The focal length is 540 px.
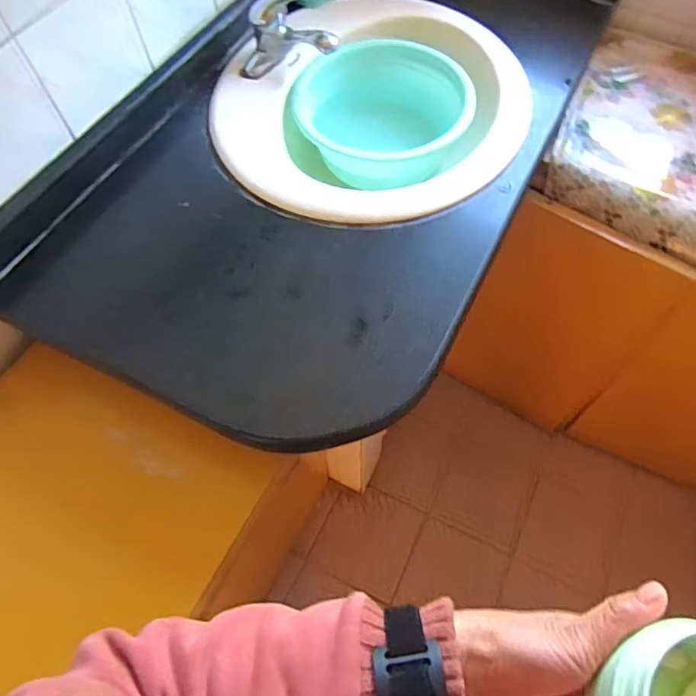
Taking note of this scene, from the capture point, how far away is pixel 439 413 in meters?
1.260

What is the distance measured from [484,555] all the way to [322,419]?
797 mm

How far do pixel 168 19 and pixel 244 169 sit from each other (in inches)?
8.82

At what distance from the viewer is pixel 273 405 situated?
1.851 feet

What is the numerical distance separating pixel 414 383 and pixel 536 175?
38.8 centimetres

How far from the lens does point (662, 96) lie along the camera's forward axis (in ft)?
2.579

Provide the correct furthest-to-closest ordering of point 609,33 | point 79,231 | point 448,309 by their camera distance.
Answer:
1. point 609,33
2. point 79,231
3. point 448,309

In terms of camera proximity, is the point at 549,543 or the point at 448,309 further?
the point at 549,543

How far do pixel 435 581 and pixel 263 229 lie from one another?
0.856m

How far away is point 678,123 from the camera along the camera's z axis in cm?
75.9

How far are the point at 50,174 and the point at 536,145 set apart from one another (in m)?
0.616

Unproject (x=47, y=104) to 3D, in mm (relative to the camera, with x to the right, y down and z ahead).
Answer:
(-332, -273, 612)

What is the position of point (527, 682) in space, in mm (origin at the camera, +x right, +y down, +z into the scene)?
(92, 169, 283)

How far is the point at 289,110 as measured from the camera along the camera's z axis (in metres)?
0.756

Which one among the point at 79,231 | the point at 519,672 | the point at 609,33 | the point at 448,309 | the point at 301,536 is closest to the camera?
the point at 519,672

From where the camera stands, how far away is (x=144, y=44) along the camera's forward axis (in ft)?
2.255

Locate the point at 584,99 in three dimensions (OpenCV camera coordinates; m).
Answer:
(0.366, -0.384, 0.790)

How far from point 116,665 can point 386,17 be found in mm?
874

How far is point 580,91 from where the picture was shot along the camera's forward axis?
0.795 metres

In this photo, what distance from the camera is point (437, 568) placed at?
1.178 m

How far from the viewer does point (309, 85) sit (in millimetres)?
769

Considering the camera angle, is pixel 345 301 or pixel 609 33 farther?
pixel 609 33

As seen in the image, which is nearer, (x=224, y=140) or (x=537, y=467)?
(x=224, y=140)
